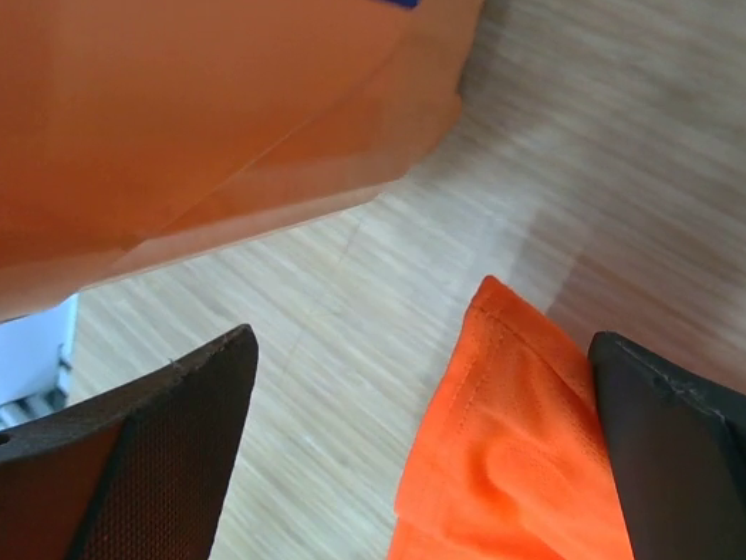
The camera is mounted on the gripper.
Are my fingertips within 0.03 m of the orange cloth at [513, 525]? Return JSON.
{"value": false}
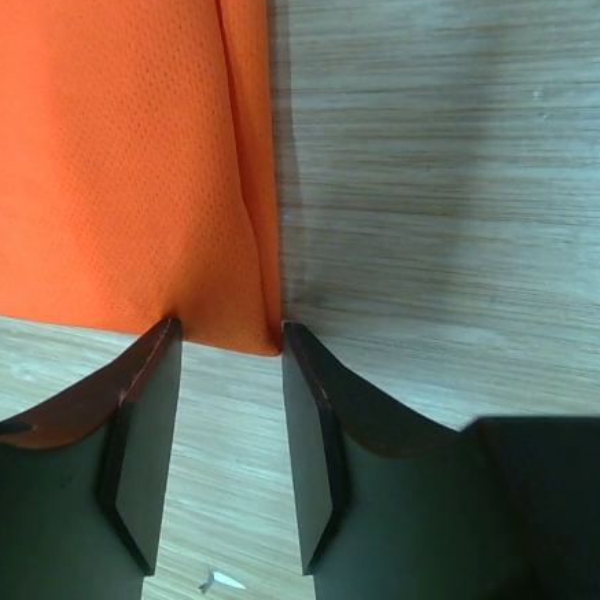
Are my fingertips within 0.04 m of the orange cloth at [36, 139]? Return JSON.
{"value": false}
